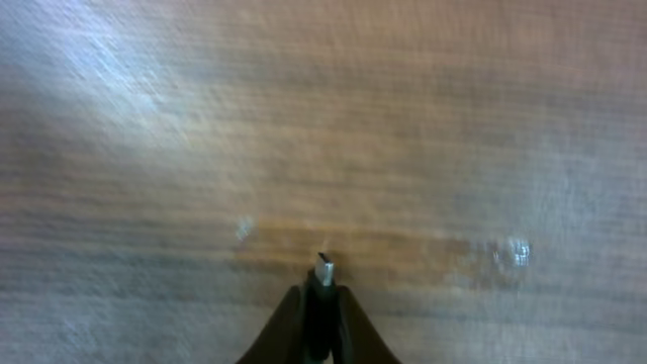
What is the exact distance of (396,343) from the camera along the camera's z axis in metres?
0.103

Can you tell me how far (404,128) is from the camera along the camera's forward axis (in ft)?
0.314

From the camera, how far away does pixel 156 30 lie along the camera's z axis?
90 mm

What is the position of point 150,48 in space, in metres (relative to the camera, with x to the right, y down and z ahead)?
(-0.047, -0.037, 0.091)

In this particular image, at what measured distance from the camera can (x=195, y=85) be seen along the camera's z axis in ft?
0.303

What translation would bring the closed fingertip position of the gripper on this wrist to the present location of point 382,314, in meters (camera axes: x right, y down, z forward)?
(0.020, 0.007, 0.007)

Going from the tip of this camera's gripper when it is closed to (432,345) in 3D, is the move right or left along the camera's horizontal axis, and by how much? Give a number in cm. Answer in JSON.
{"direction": "right", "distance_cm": 3.6}

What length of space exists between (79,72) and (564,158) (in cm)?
14.3

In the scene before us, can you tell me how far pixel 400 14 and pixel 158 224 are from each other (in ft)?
0.304

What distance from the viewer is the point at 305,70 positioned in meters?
0.093

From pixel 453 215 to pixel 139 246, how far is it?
9.5 cm

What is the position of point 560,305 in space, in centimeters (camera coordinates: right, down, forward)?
(7.7, 4.0, 10.3)

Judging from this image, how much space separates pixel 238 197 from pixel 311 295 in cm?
3.6

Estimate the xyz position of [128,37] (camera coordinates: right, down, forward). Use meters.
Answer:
(-0.053, -0.040, 0.090)

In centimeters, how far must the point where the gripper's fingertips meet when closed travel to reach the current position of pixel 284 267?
1.4

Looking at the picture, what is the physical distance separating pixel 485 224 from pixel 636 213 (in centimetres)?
4.8

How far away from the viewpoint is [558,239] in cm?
10.1

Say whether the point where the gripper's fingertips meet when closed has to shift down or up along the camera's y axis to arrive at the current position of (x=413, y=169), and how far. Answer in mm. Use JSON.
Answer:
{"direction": "up", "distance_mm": 38}

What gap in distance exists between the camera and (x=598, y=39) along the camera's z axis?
0.095 meters

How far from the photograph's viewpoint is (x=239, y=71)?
9.2 centimetres

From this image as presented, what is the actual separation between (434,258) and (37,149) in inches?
4.74

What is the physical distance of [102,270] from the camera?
9.7cm
